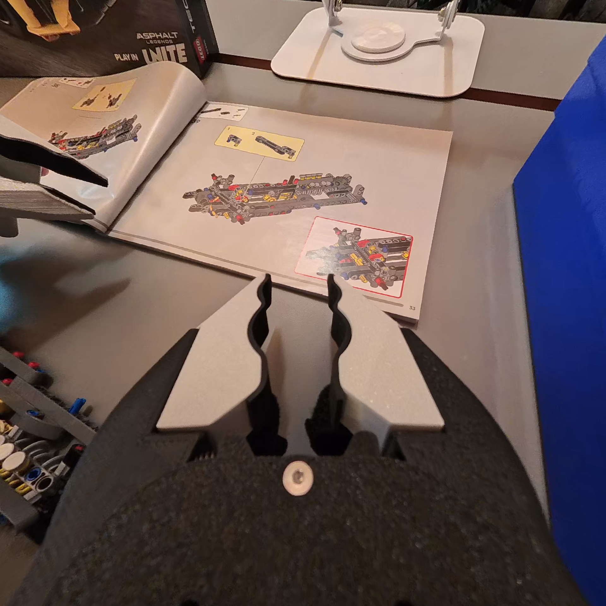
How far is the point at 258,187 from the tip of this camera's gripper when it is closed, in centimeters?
12.3

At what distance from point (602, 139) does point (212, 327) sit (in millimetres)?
206

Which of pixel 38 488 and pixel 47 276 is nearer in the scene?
pixel 38 488

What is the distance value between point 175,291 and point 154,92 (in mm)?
215

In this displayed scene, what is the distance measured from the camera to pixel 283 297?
0.19 m

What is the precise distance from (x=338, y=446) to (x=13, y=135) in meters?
0.27

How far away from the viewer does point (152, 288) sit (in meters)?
0.20

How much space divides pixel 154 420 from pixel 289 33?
18.60 inches

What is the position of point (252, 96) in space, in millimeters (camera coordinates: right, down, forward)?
(-57, -233, 288)

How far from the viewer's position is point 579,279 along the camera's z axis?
0.421ft

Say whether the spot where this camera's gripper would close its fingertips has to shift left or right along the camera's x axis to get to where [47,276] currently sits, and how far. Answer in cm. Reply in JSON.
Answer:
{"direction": "left", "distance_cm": 21.0}

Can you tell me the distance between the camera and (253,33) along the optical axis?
13.52 inches

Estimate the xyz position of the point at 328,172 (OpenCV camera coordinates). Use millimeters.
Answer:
(23, -118, 229)

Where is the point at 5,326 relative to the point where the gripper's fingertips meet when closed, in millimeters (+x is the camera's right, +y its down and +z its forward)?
(-226, 33, 42)

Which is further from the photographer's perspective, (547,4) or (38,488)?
(547,4)

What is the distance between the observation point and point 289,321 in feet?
0.59

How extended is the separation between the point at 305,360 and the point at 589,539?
0.14 m

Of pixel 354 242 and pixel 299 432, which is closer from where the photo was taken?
pixel 299 432

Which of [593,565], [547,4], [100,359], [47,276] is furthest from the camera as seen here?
[547,4]

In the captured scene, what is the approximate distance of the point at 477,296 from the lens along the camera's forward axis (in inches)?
6.89

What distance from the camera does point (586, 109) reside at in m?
0.14

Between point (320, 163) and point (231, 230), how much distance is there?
4.14 inches

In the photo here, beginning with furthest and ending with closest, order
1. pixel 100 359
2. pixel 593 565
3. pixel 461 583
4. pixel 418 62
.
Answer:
pixel 418 62 > pixel 100 359 > pixel 593 565 > pixel 461 583

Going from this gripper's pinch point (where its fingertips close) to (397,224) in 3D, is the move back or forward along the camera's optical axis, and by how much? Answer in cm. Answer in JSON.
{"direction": "forward", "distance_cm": 4.9}

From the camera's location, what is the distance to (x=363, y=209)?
21.0cm

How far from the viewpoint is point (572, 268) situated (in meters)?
0.13

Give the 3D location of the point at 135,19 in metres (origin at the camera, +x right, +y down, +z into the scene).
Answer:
(-0.176, -0.298, 0.267)
